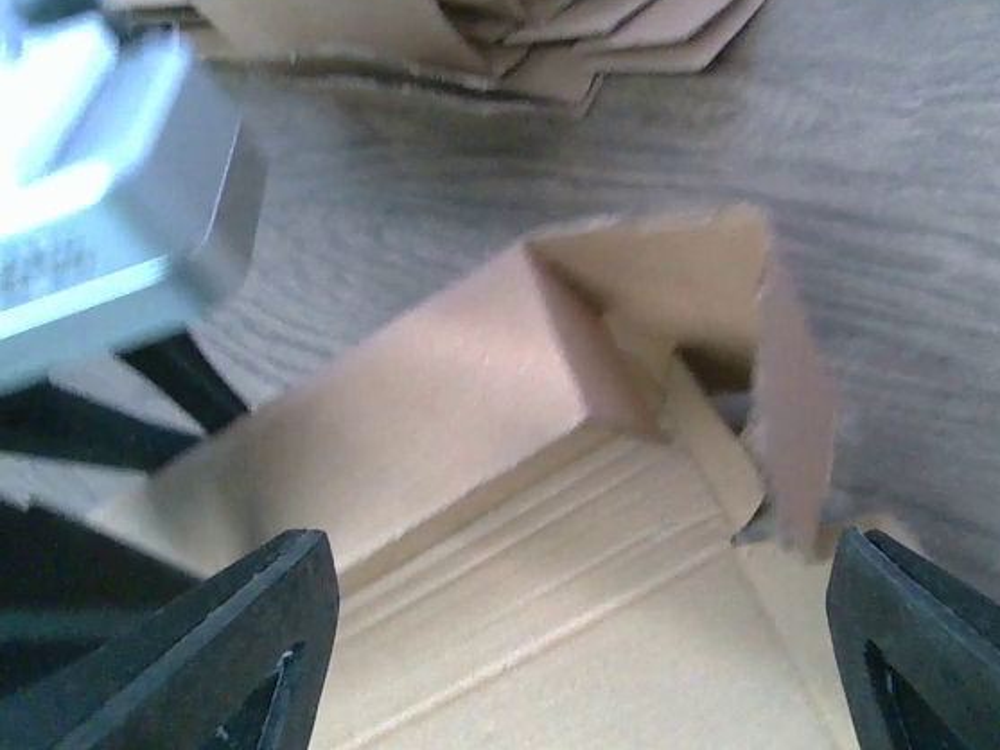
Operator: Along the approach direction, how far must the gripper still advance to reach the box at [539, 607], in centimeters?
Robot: approx. 8.6 centimeters
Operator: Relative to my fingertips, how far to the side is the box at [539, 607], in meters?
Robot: left by 0.013 meters
